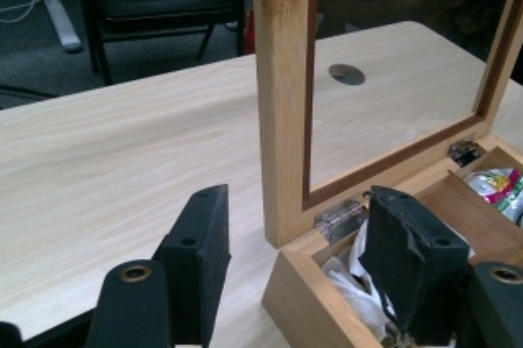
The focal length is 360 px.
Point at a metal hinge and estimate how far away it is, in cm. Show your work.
Position in the image: (342, 217)
Endpoints: (334, 207), (350, 234)
Apparent size = √((350 − 334)² + (234 − 207)²) = 31 px
Physical size ≈ 1.9 cm
Depth = focal length × physical size ÷ apparent size = 360 × 1.9 ÷ 31 = 22.1 cm
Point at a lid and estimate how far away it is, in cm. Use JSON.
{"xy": [370, 102], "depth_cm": 20.5}
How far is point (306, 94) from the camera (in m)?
0.16
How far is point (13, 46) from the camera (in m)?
1.40
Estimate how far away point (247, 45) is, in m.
1.58
